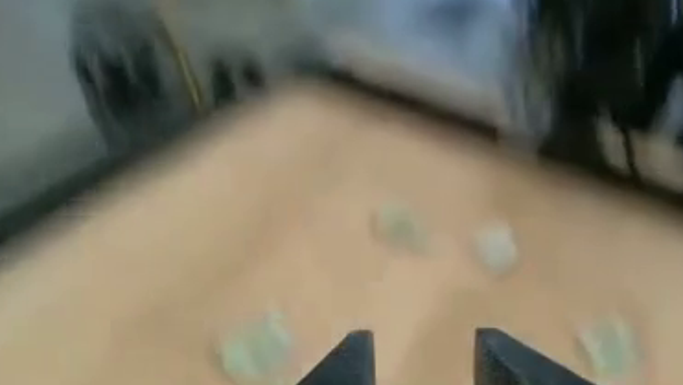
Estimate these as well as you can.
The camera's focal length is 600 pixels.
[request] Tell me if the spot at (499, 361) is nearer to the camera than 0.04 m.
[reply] nope
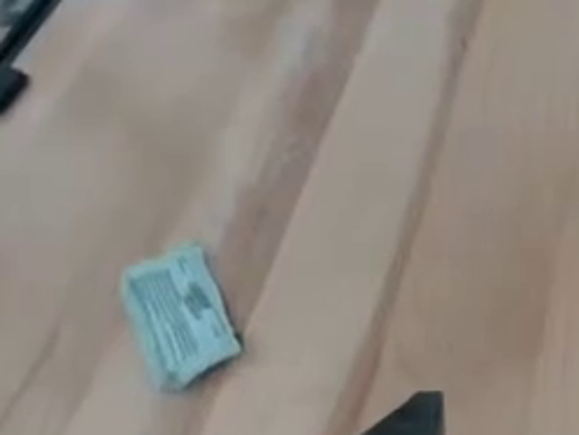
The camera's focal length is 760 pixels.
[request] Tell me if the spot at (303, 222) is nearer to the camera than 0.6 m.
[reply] yep
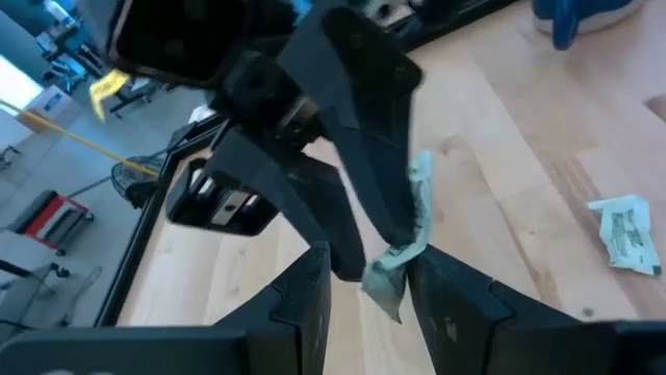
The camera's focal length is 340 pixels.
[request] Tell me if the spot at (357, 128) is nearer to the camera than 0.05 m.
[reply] nope
